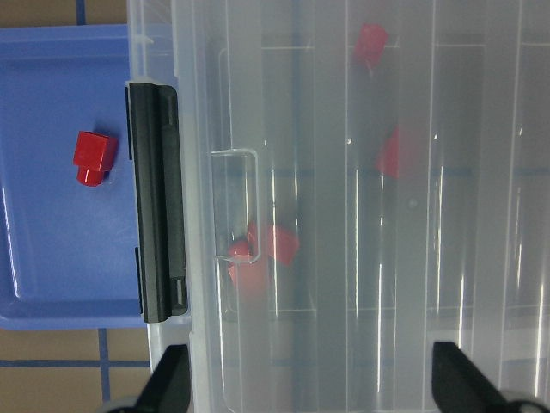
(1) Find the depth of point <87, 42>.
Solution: About 41.2 cm from the camera.
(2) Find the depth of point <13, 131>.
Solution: About 44.6 cm from the camera.
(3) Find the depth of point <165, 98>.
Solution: About 28.4 cm from the camera.
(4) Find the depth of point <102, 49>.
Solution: About 42.1 cm from the camera.
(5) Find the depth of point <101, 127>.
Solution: About 44.6 cm from the camera.
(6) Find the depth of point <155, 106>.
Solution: About 28.2 cm from the camera.
